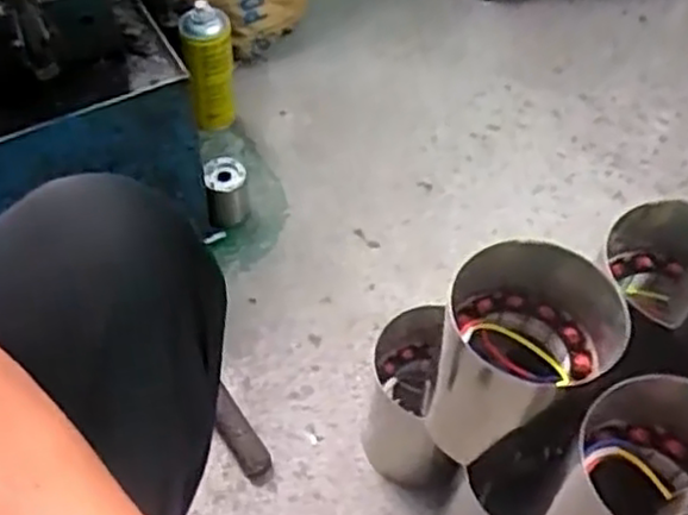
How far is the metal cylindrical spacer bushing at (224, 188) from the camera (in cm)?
100.3
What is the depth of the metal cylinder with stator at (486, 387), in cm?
66.4
